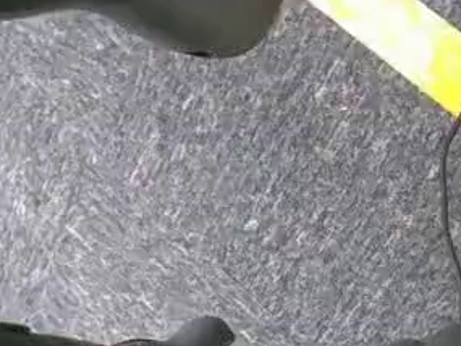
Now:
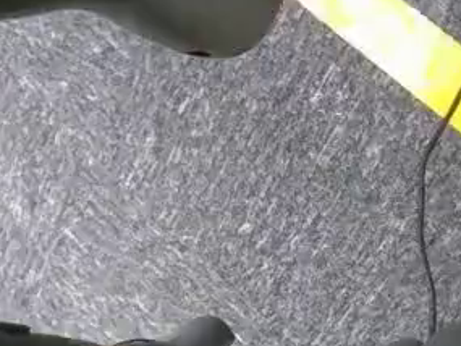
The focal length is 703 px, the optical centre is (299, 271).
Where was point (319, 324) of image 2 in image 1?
[327, 319]
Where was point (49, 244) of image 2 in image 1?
[53, 243]
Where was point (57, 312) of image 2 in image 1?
[62, 311]
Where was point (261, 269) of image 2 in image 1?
[267, 265]
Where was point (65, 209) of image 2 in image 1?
[69, 207]
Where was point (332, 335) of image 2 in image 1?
[340, 331]
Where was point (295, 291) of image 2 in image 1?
[301, 287]
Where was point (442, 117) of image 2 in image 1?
[452, 109]
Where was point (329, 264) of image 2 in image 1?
[336, 259]
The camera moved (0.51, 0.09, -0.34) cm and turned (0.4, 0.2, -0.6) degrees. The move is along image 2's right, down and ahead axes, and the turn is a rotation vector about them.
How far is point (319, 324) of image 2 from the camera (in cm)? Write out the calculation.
In image 1: (327, 319)
Lens distortion: small
Without the rotation = (327, 319) rotated by (-0.4, -0.2, 0.6) degrees = (324, 324)
Disparity in x = 324 - 319 = 5 px, too small to triangulate
Depth ~ 76.1 cm
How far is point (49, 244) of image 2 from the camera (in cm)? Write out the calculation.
In image 1: (53, 243)
Lens distortion: small
Without the rotation = (53, 243) rotated by (-0.4, -0.2, 0.6) degrees = (51, 245)
Disparity in x = 51 - 49 = 2 px, too small to triangulate
Depth ~ 95.8 cm
